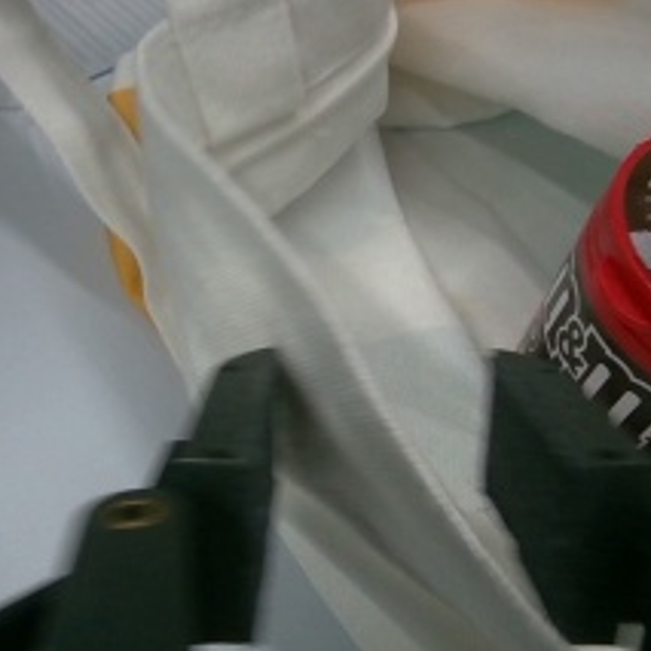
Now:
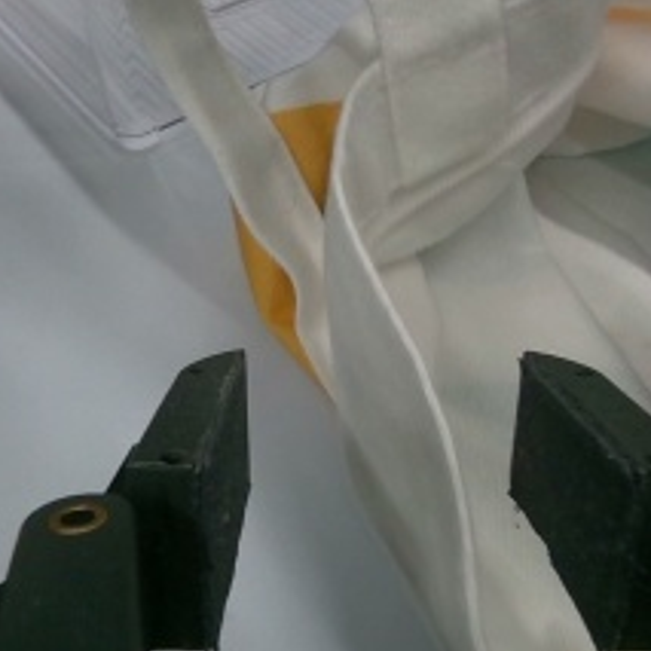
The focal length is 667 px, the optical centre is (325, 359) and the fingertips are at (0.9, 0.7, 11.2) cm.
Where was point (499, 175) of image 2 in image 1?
[322, 142]
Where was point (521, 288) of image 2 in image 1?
[372, 256]
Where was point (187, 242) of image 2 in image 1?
[61, 219]
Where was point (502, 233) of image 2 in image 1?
[359, 202]
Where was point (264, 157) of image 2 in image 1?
[104, 137]
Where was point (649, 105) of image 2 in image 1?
[486, 80]
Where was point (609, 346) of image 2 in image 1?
[450, 310]
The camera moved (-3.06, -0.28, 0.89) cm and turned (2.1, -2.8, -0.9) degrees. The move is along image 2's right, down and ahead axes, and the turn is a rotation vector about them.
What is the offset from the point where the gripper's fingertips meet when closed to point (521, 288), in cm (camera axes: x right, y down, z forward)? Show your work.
Match in image 1: (372, 256)
Lens distortion: small
With the camera's turn undone = (372, 256) rotated by (-2.1, 2.8, 0.9) degrees = (406, 281)
Shift in x = 406 − 521 = -115 px
Pixels from centre = 406 − 325 = 81 px
Depth = (focal length × move right − pixels from centre × move ahead) / shift = (667 × (-3.06) − 81 × 0.89) / (-115) = (-2041.02 − 72.09) / (-115) = -2113.11 / (-115) = 18.4 cm
Right of the camera = (x − centre x) × depth / focal length = (521 − 325) × 18.4 / 667 = 5.4 cm
Down from the camera = (y − centre y) × depth / focal length = (288 − 359) × 18.4 / 667 = -2.0 cm
Offset = (right, down, depth) − fingertips = (5.4, -2.0, 18.4) − (0.9, 0.7, 11.2) = (4.5, -2.7, 7.2) cm
Between the fingers? no
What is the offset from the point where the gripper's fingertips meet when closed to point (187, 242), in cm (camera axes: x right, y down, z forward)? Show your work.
Match in image 1: (61, 219)
Lens distortion: small
With the camera's turn undone = (61, 219) rotated by (-2.1, 2.8, 0.9) degrees = (102, 243)
Shift in x = 102 − 187 = -85 px
Pixels from centre = 102 − 325 = -223 px
Depth = (focal length × move right − pixels from centre × move ahead) / shift = (667 × (-3.06) − (-223) × 0.89) / (-85) = (-2041.02 − (-198.47)) / (-85) = -1842.55 / (-85) = 21.7 cm
Right of the camera = (x − centre x) × depth / focal length = (187 − 325) × 21.7 / 667 = -4.5 cm
Down from the camera = (y − centre y) × depth / focal length = (242 − 359) × 21.7 / 667 = -3.8 cm
Offset = (right, down, depth) − fingertips = (-4.5, -3.8, 21.7) − (0.9, 0.7, 11.2) = (-5.4, -4.5, 10.5) cm
Between the fingers? no
